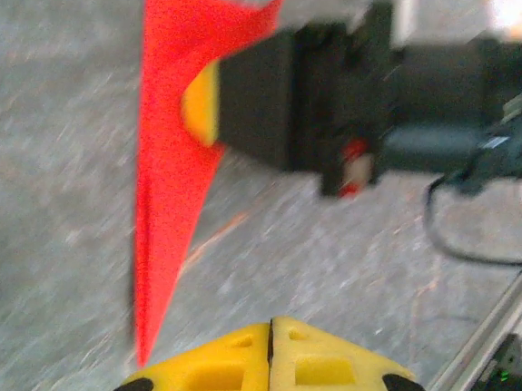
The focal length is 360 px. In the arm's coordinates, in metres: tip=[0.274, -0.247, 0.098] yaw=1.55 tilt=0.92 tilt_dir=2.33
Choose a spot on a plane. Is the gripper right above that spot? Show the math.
Plane: pixel (171, 177)
Where the gripper would land: (143, 305)
Error right in the image ≈ 0.012 m
Error up in the image ≈ 0.060 m
Image right, in the arm's axes = (cos(yaw), sin(yaw)) = (cos(1.55), sin(1.55)) = (0.021, 1.000)
Image up, in the arm's axes = (-sin(yaw), cos(yaw)) = (-1.000, 0.021)
Move = error right × image right + error up × image up = 0.012 × (0.021, 1.000) + 0.060 × (-1.000, 0.021) = (-0.060, 0.013) m
Goal = tip + move = (0.274, -0.247) + (-0.060, 0.013) = (0.214, -0.234) m
Distance to move = √((-0.060)² + 0.013²) = 0.061 m
Lined up (within 0.02 m)? 0.061 ≥ 0.02, so no
